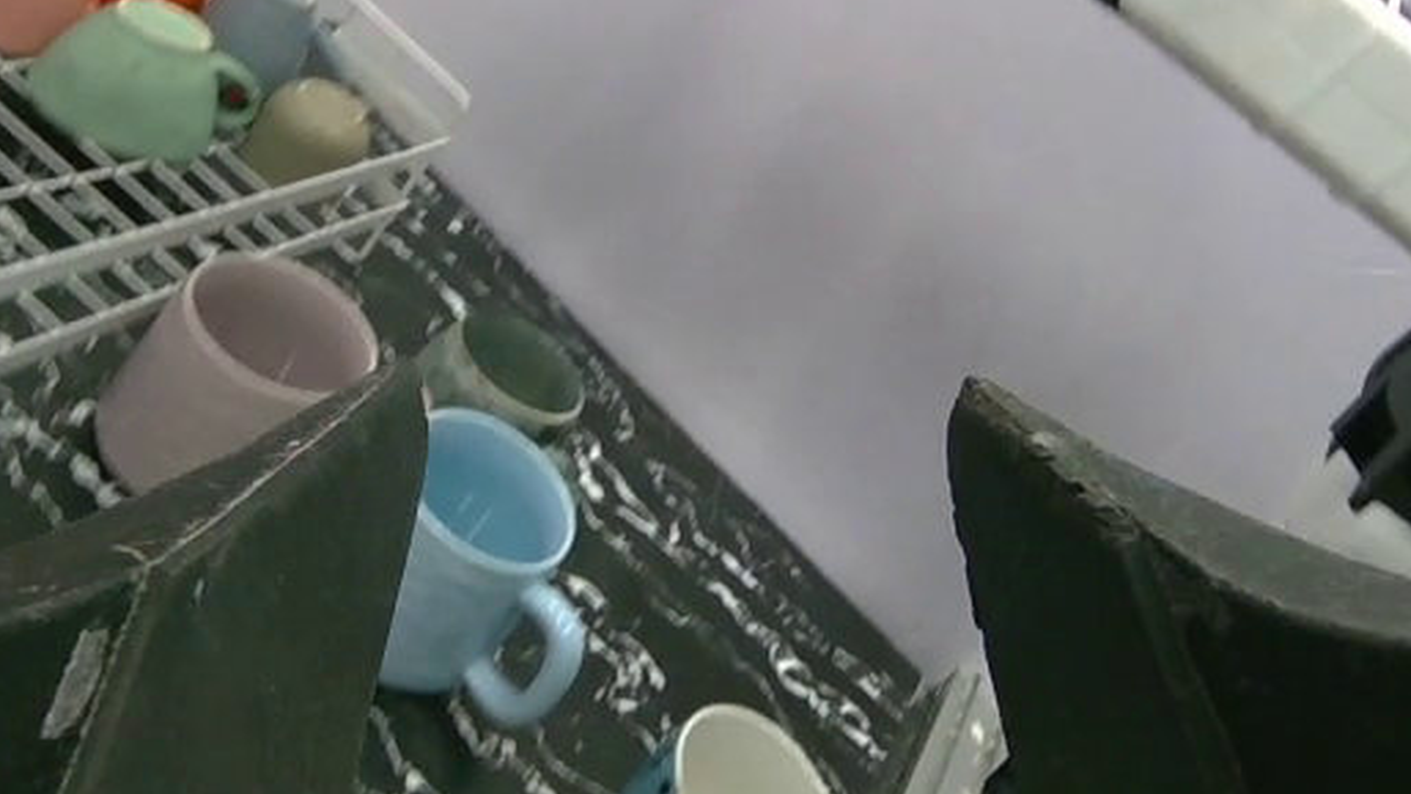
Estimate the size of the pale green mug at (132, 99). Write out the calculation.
Actual size ~ 8.5 cm
Endpoints: (88, 142), (207, 29)
Size in pixels = sqrt((207 - 88)**2 + (142 - 29)**2) = 164 px
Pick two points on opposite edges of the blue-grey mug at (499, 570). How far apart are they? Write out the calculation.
Actual size ~ 12.0 cm
Endpoints: (474, 701), (526, 437)
Size in pixels = sqrt((526 - 474)**2 + (701 - 437)**2) = 269 px
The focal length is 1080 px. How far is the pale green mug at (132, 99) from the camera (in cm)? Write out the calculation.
Distance from the camera = focal length * actual size / size in pixels = 1080 * 8.5 / 164 = 56.0 cm
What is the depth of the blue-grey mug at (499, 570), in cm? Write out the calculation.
Distance from the camera = focal length * actual size / size in pixels = 1080 * 12.0 / 269 = 48.2 cm
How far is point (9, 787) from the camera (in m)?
0.06
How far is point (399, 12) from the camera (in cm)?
93.0
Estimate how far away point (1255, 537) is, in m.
0.09
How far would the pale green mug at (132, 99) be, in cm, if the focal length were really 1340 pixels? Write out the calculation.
Distance from the camera = focal length * actual size / size in pixels = 1340 * 8.5 / 164 = 69.5 cm
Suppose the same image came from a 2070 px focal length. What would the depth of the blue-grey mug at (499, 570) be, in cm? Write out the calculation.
Distance from the camera = focal length * actual size / size in pixels = 2070 * 12.0 / 269 = 92.3 cm
